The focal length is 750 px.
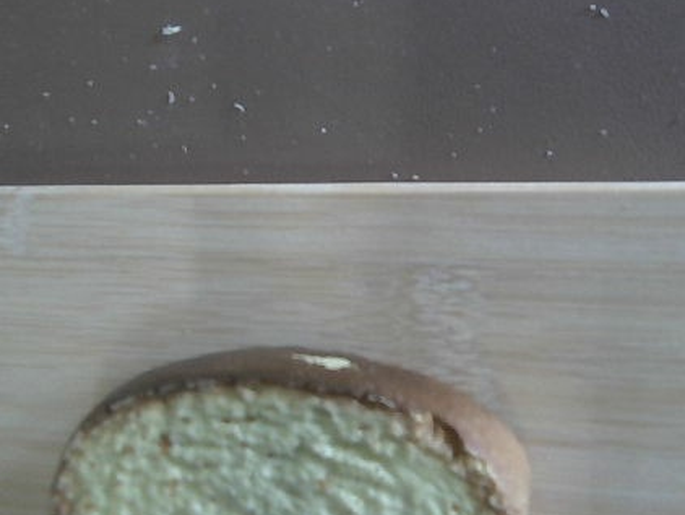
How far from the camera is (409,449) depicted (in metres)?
0.15

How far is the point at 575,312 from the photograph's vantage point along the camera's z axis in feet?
0.52

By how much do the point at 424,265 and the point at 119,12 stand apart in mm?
104

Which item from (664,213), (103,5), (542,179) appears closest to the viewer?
(664,213)

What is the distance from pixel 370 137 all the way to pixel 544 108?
0.136 ft

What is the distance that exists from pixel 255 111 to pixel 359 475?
0.09 meters

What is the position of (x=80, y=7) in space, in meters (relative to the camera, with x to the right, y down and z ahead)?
(-0.069, -0.066, 0.197)

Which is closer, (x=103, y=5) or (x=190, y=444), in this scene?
(x=190, y=444)

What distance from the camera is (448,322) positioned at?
0.17 m

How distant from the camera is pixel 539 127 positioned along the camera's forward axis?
16.9 cm

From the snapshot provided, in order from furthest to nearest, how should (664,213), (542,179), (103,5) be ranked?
(103,5), (542,179), (664,213)

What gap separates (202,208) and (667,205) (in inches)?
4.04

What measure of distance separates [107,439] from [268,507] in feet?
0.12

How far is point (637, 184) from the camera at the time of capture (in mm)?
152

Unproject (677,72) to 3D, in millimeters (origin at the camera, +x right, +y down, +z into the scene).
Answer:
(74, -41, 159)

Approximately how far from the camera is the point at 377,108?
0.586 ft

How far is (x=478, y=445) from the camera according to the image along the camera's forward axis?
0.15m

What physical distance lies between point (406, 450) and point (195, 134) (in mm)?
96

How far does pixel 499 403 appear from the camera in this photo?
164 millimetres

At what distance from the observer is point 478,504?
5.77 inches

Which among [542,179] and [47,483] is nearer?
[542,179]

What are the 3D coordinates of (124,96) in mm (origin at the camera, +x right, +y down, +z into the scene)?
(-57, -42, 196)

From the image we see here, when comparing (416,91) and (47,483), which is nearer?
(416,91)
